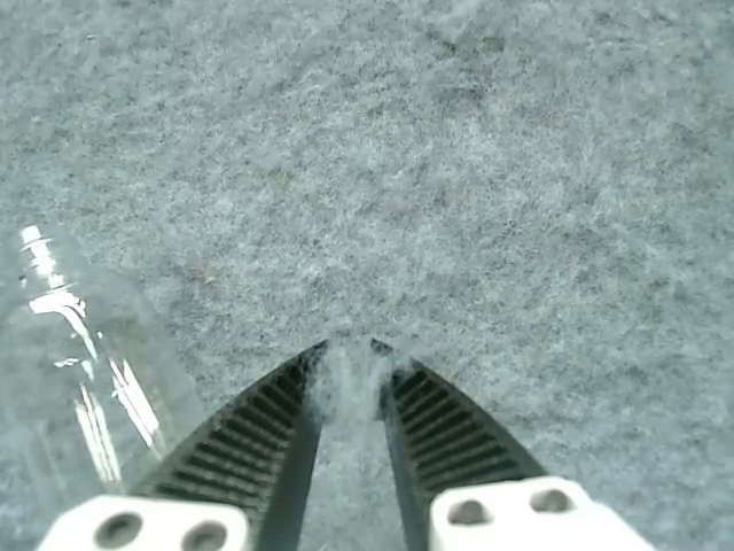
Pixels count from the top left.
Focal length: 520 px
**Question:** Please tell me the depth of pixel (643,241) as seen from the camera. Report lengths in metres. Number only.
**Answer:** 0.166

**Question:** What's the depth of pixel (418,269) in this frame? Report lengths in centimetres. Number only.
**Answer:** 16.7

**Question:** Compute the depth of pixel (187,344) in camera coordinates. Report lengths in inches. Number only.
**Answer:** 6.5

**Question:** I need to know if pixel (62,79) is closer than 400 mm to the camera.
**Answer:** yes

